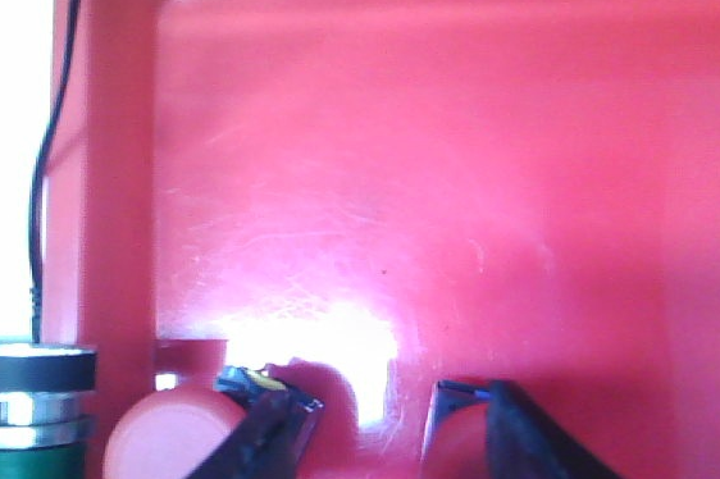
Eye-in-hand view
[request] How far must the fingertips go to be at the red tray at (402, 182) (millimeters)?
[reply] 127 mm
